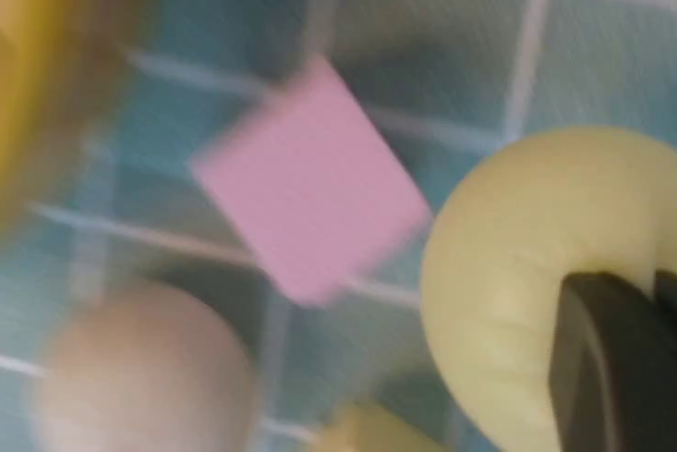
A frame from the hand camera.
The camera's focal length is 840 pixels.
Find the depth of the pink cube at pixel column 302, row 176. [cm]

about 17.2 centimeters

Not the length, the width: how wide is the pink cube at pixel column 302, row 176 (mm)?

about 36 millimeters

